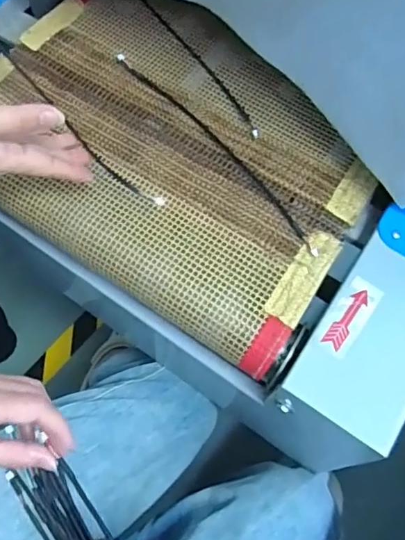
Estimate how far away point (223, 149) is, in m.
0.493
